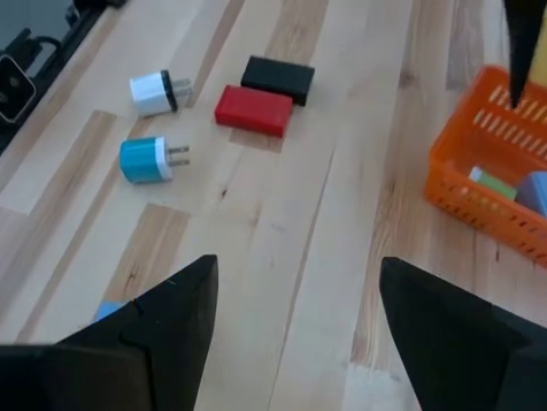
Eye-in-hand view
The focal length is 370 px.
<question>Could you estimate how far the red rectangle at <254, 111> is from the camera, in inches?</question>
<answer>12.6 in</answer>
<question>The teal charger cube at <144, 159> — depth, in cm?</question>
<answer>28.4 cm</answer>
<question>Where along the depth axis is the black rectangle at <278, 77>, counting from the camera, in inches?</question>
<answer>13.4 in</answer>
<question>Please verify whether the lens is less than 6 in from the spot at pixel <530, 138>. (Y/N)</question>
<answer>N</answer>
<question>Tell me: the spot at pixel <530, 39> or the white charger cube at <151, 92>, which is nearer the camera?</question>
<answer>The spot at pixel <530, 39></answer>
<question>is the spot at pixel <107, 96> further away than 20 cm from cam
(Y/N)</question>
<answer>Y</answer>
